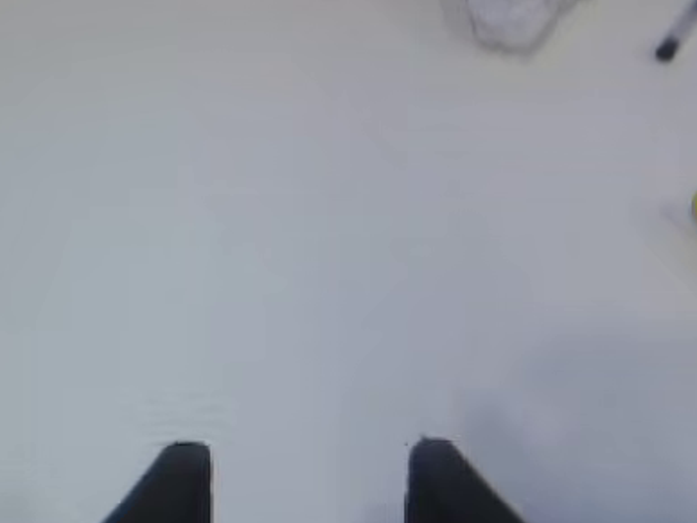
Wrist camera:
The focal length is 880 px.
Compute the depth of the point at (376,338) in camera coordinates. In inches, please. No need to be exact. 14
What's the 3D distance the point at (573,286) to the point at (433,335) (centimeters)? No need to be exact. 6
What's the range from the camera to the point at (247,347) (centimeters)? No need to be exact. 36
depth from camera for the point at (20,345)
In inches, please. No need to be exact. 14
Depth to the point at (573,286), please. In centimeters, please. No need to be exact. 37
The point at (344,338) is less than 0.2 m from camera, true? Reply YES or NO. NO
